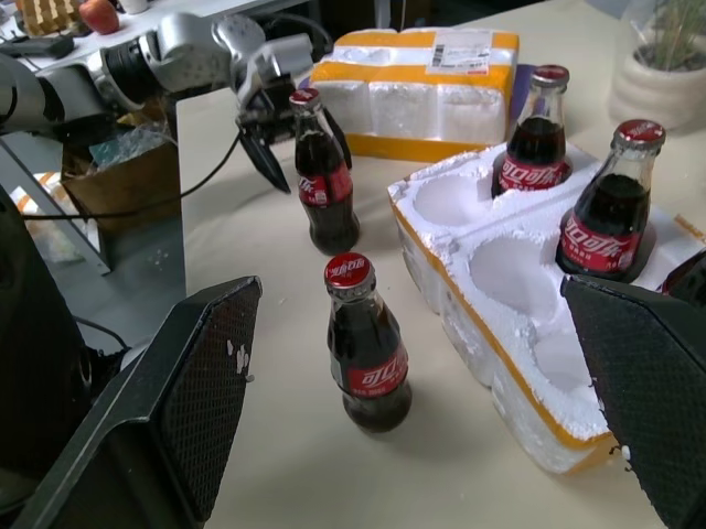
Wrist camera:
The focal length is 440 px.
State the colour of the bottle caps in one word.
Red
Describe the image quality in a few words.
Slightly grainy, mostly clear
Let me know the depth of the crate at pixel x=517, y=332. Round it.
28cm.
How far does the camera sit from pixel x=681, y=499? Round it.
7cm.
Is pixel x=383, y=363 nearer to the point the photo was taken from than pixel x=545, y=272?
Yes.
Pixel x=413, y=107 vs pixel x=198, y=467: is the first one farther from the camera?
Yes.
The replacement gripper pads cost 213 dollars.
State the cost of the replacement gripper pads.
213 dollars
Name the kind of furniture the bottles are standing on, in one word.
Table
